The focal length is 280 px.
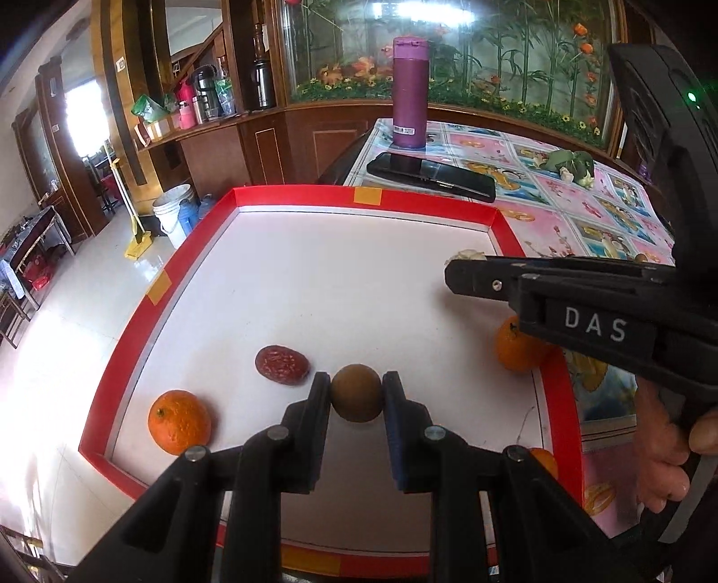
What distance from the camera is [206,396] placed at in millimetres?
133

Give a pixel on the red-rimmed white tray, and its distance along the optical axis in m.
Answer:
[359, 194], 0.235 m

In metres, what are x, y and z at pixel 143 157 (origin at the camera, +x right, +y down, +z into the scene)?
(-1.417, -1.018, 1.229)

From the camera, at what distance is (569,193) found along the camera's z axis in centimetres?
33.8

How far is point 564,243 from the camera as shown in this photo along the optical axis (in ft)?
0.792

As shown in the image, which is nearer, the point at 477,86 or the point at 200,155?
the point at 477,86

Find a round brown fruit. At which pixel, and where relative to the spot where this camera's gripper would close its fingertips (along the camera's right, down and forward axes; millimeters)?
(357, 398), offset (1, 1, -25)

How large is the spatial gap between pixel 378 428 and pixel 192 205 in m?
1.649

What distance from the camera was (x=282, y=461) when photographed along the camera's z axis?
0.068 meters

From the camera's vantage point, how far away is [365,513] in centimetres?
10.0

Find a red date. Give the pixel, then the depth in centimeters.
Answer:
(282, 363), 13.1 centimeters

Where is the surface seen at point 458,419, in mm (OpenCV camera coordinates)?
(55, 58, 130)

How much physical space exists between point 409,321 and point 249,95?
1557 mm

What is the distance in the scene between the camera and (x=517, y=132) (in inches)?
36.61

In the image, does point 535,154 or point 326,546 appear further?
point 535,154

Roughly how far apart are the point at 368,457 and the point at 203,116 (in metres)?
1.771

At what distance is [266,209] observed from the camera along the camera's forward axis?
0.826 ft

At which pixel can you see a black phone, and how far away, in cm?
(431, 176), 31.1 cm

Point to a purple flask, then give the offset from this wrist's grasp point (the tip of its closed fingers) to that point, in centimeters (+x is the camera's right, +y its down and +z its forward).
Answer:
[409, 91], offset (9.3, -40.1, 22.1)

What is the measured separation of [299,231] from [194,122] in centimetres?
160.1

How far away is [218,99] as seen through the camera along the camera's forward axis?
3.568 ft

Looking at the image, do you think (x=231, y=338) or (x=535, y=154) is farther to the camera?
(x=535, y=154)
